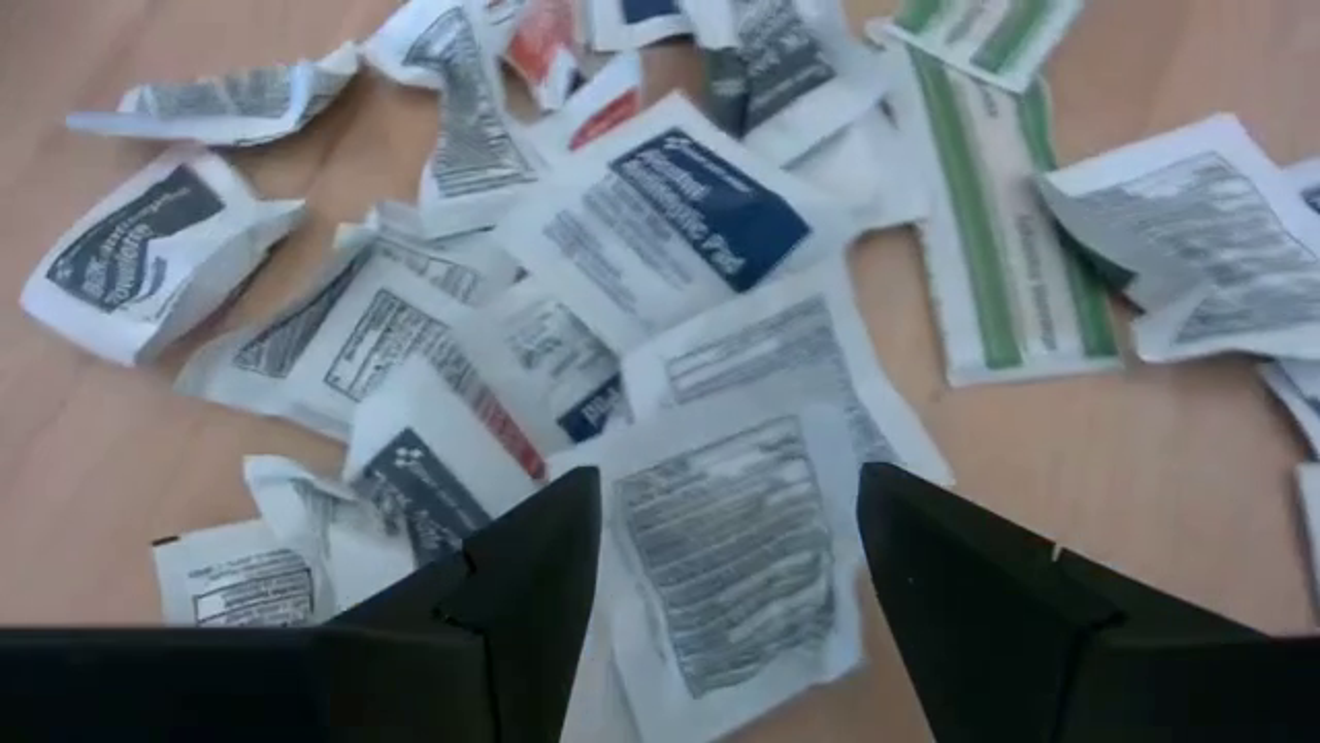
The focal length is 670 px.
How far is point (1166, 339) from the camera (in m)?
0.127
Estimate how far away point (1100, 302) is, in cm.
13.3
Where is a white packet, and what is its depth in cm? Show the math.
Position in the image: (168, 246)
Edges: (71, 342), (238, 175)
Span in pixels = √((238 − 71)² + (342 − 175)²) = 236 px
Actual span ≈ 5.0 cm
Distance from the camera = focal length × actual span ÷ span in pixels = 670 × 5.0 ÷ 236 = 14.2 cm
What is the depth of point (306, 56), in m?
0.163
